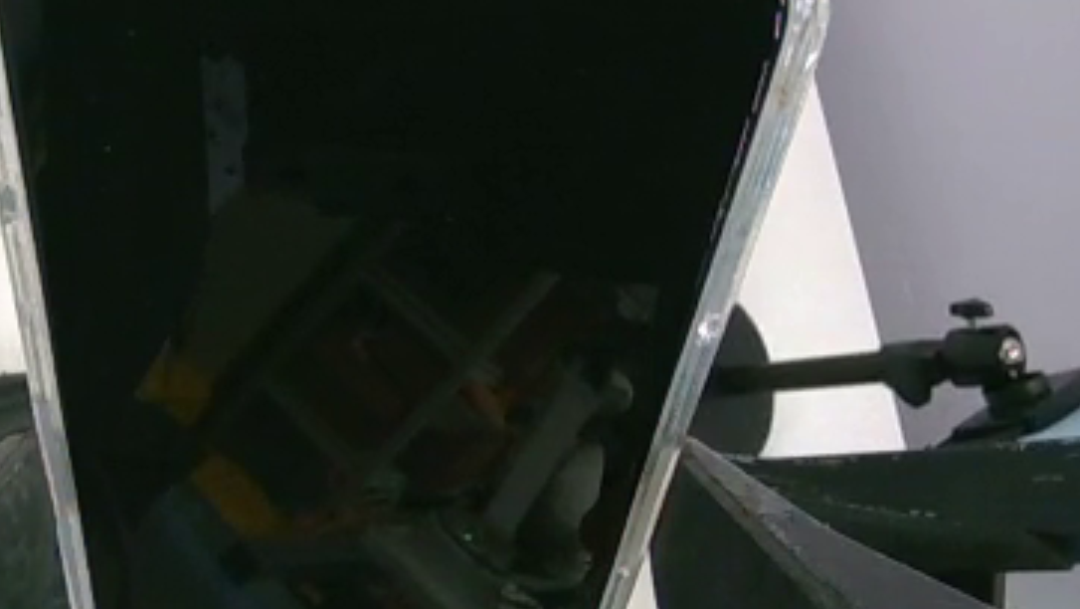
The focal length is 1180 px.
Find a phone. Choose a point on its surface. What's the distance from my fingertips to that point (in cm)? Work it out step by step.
Where the fingertips would meet: at (357, 461), depth ≈ 14.9 cm
Phone: at (395, 100), depth ≈ 10.5 cm
Forward = object depth - fingertip depth = 10.5 - 14.9 = -4.4 cm
Right of the fingertips ≈ 0.4 cm
Down from the fingertips ≈ -3.7 cm
Distance = sqrt(forward^2 + right^2 + down^2) = sqrt((-4.4)^2 + 0.4^2 + (-3.7)^2) = 5.8 cm
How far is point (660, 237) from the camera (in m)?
0.113
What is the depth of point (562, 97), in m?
0.104
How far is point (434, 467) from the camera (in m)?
0.138
